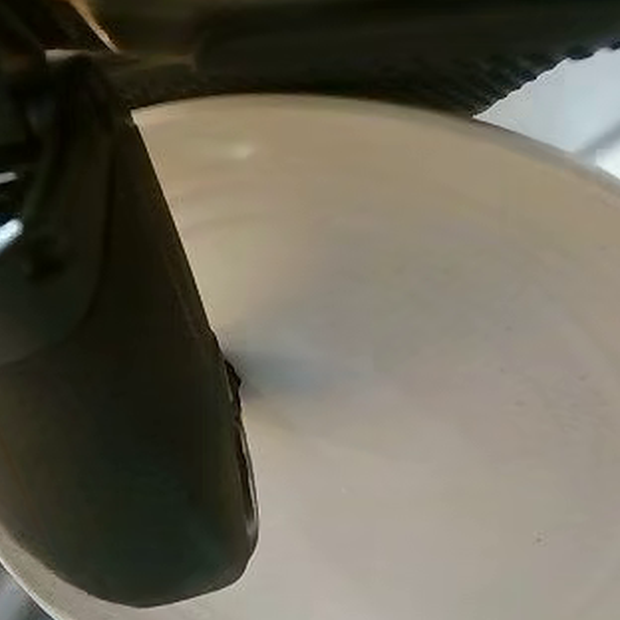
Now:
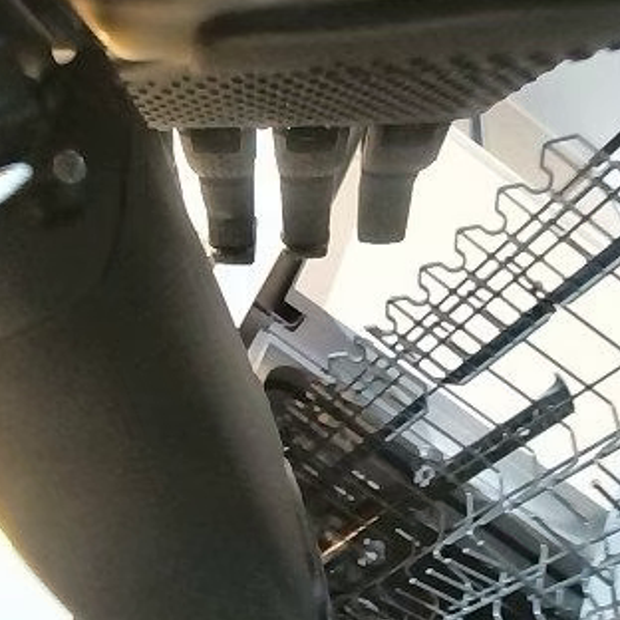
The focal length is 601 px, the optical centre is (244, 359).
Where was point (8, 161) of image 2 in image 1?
moved
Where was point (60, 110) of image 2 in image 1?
on the gripper
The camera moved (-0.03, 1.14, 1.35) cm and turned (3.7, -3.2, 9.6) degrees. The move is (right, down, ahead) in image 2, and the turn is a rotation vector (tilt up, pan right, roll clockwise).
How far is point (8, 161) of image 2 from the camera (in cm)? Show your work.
In image 1: it moved, so can't triangulate
Estimated depth ≈ 5.2 cm
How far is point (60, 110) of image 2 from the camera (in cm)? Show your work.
In image 1: it moves with the camera, so can't triangulate
Estimated depth ≈ 5.2 cm
